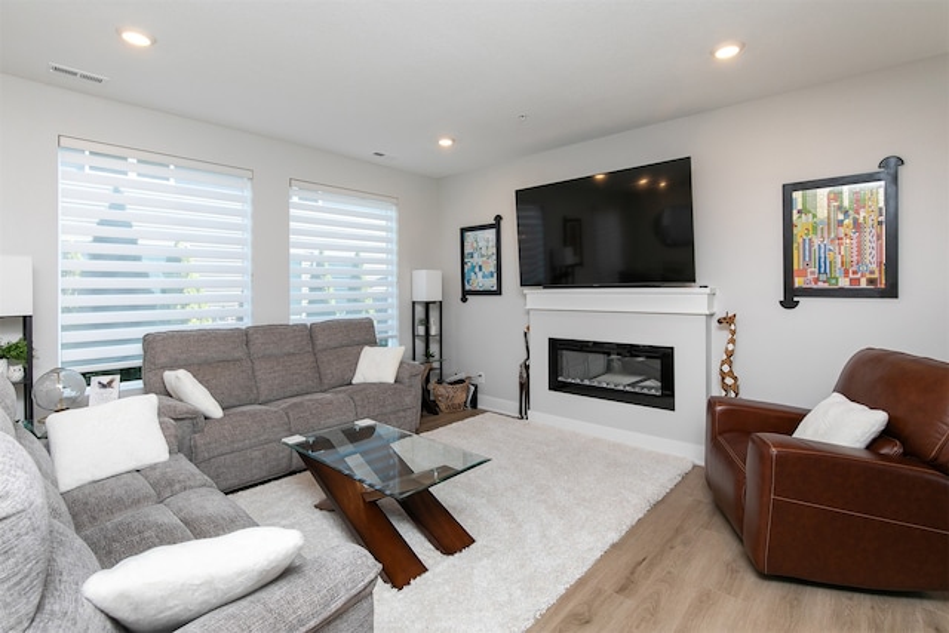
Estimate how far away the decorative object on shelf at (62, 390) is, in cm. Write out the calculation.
Endpoints: (32, 390), (86, 390)
Real size ≈ 31.6 cm
Size in the image = 86 - 32 = 54 px
Focal length ≈ 480 px
Distance from the camera = focal length * real size / size in the image = 480 * 31.6 / 54 = 280.9 cm
